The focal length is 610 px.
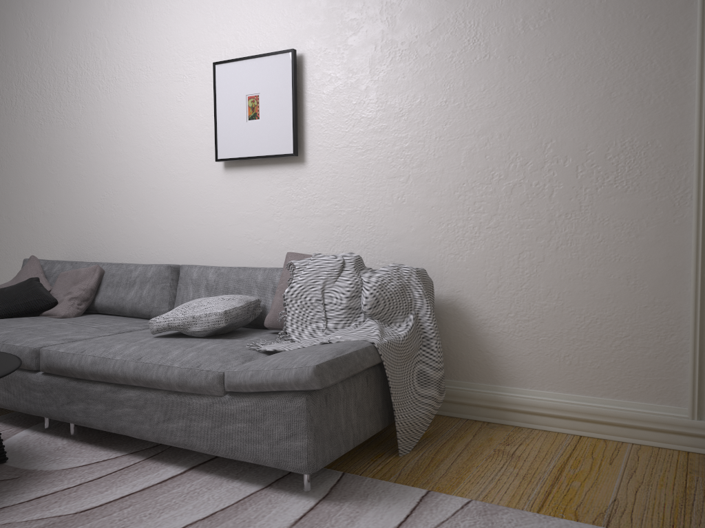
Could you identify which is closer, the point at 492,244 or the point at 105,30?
the point at 492,244

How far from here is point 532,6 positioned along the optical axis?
2754mm

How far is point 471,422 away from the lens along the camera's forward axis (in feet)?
9.70

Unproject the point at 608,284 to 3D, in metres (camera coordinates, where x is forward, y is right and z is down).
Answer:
(2.67, 1.01, 0.09)

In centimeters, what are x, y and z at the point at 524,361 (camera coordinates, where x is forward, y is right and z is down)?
(287, 70, 46)

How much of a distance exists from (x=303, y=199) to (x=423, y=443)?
1489 mm

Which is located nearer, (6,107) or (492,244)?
(492,244)

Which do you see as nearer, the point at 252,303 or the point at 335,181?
the point at 252,303

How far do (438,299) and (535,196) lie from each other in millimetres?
689

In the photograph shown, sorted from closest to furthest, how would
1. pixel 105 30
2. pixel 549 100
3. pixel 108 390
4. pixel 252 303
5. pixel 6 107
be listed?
pixel 108 390 < pixel 549 100 < pixel 252 303 < pixel 105 30 < pixel 6 107

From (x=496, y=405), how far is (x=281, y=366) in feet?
4.05

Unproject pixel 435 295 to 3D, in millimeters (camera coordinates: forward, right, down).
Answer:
(3064, 294, 157)

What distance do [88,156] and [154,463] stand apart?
2.60 meters

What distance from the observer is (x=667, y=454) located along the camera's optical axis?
253 cm

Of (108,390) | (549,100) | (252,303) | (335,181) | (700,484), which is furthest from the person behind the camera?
(335,181)

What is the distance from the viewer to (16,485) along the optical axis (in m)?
2.26

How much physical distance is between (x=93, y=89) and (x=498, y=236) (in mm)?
2999

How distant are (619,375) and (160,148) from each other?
3.00 metres

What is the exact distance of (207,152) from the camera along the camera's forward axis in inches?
146

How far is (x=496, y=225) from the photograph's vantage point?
289cm

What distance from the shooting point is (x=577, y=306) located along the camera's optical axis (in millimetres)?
2742

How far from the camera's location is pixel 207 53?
3.67 metres

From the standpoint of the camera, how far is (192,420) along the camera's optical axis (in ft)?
7.60
